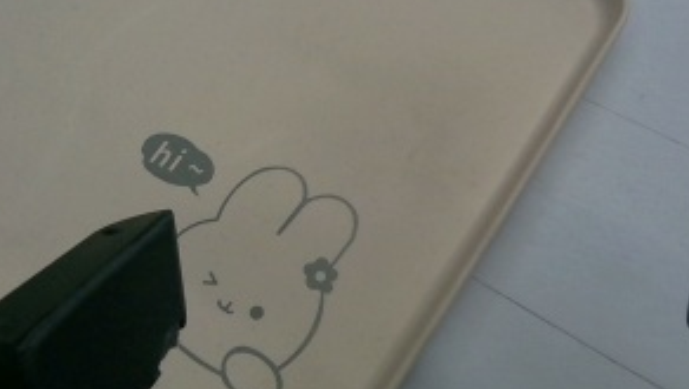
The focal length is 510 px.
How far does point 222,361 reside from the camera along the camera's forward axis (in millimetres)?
166

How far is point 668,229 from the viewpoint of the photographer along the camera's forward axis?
174mm

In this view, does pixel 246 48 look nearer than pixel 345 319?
No

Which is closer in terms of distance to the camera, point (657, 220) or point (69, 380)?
point (69, 380)

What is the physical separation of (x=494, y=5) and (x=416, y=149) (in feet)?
0.27

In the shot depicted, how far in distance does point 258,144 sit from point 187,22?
0.07m

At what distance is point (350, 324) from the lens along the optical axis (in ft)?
0.55

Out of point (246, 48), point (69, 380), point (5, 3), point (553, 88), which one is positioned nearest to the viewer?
point (69, 380)

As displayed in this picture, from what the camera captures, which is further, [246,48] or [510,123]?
[246,48]

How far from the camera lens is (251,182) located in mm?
194

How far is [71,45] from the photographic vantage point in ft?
0.76

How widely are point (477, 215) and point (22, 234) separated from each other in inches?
6.39

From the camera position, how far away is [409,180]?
189 millimetres

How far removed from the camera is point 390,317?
168mm

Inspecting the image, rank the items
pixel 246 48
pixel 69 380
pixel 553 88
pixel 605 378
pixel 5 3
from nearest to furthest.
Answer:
pixel 69 380 → pixel 605 378 → pixel 553 88 → pixel 246 48 → pixel 5 3

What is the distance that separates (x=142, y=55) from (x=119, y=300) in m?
0.18

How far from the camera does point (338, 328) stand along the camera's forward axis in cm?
16.7

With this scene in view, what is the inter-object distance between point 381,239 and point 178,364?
0.252 ft

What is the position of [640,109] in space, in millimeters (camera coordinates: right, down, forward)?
(119, -34, 196)

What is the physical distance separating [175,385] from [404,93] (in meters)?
0.13

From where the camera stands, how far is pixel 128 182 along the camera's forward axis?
0.20 meters

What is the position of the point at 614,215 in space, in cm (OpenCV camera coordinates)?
(9.8, 0.8, 17.8)

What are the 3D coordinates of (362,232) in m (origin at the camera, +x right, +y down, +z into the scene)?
(0.007, 0.013, 0.182)
